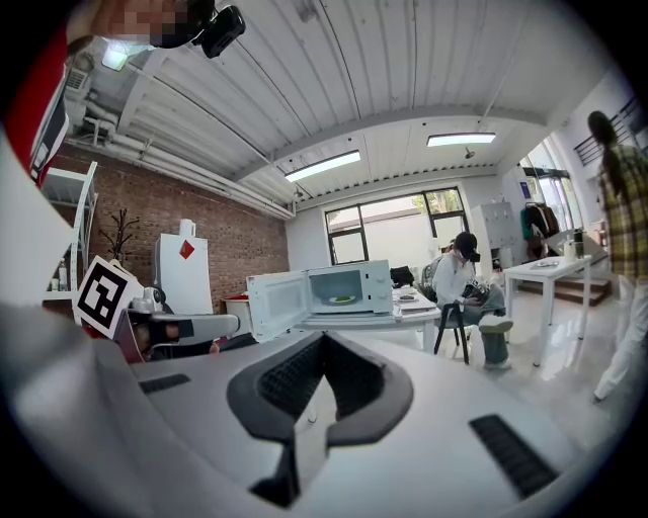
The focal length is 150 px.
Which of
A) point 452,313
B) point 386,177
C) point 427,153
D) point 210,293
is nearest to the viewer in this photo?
point 452,313

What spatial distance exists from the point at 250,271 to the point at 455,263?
9.130ft

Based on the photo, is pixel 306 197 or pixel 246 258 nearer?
pixel 246 258

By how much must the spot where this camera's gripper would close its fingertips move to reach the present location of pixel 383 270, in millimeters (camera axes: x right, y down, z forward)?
(240, 7, 481)

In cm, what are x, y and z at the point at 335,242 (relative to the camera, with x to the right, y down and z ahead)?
(25.5, -32.3, 364.9)

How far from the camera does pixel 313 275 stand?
82.1 centimetres

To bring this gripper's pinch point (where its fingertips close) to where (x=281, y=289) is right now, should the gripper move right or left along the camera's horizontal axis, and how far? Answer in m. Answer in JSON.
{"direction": "left", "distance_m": 0.165}

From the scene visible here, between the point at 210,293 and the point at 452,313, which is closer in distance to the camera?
the point at 452,313

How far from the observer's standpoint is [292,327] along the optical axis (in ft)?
1.986

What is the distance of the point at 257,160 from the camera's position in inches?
77.21

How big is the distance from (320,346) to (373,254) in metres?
3.393

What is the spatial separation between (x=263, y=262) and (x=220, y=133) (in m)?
2.241

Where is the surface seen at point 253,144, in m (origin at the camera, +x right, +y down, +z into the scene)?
(-0.940, -1.472, 1.645)

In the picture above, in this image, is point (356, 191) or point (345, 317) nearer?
point (345, 317)

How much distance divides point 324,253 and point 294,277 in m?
2.819

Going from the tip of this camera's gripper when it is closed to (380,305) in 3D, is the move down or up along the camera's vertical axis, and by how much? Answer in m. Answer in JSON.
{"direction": "down", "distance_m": 0.149}

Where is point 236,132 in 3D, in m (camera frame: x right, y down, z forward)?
(-1.056, -1.477, 1.374)

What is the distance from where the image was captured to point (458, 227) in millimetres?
2654

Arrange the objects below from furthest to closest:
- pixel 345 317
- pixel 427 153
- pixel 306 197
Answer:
pixel 306 197 > pixel 427 153 > pixel 345 317

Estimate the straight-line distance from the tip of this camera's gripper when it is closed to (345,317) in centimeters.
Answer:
60.3

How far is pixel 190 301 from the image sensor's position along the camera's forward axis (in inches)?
43.73

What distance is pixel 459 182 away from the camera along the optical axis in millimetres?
2493

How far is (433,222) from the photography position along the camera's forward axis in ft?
9.358

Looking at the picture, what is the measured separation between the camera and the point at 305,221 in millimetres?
3644

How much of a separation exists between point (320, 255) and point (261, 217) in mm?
1537

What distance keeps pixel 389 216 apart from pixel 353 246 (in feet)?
3.480

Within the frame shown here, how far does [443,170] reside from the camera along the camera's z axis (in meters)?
2.504
